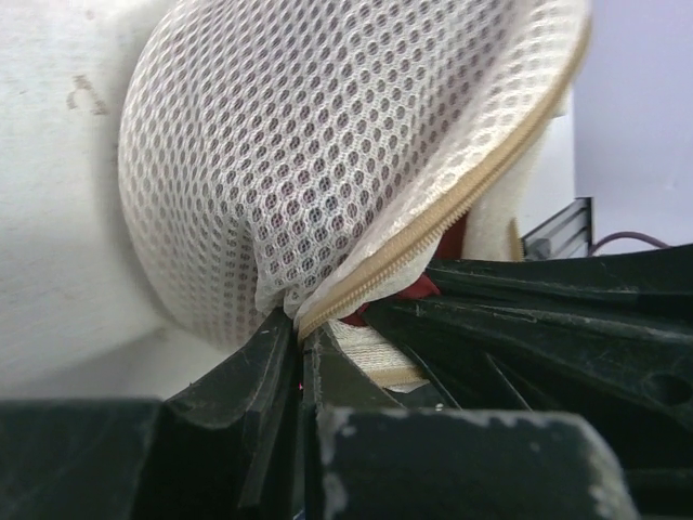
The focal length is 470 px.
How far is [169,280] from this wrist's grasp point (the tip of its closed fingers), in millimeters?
49

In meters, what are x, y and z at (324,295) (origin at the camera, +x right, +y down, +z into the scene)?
(-0.006, 0.009, 0.117)

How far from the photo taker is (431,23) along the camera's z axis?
0.120 metres

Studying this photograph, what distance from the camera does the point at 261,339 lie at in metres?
0.111

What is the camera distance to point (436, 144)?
0.117 metres

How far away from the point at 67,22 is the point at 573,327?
0.181m

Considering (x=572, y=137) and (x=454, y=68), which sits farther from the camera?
(x=572, y=137)

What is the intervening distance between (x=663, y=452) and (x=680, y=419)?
0.045ft

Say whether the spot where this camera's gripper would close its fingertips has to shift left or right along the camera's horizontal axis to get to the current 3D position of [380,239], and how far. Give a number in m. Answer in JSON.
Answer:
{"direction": "right", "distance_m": 0.023}

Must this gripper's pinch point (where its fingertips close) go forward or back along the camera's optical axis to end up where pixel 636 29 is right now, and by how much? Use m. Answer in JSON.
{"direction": "forward", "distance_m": 0.458}

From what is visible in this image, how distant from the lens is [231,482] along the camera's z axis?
5.3cm

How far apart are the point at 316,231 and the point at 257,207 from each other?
0.75 inches

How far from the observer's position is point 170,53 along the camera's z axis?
14.9cm

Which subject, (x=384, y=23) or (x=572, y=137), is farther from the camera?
(x=572, y=137)

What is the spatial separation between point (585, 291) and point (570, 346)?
19 mm

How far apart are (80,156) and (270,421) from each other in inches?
4.82

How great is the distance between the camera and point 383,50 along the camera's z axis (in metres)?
0.122

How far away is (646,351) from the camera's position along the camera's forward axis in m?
0.124

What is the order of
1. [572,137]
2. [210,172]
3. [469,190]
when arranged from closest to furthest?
[469,190], [210,172], [572,137]

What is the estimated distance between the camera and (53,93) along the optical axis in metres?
0.144

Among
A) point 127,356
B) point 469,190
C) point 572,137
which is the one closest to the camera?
point 469,190

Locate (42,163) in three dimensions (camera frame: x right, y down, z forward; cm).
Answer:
(-9.7, -3.1, 14.2)

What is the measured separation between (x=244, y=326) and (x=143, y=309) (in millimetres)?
47

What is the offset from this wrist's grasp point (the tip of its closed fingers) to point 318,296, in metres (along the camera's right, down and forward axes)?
(0.008, -0.010, -0.030)

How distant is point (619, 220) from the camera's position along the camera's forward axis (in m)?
0.683

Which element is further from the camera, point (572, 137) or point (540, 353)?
point (572, 137)

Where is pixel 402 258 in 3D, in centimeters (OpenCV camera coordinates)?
(1.3, 0.0, 11.2)
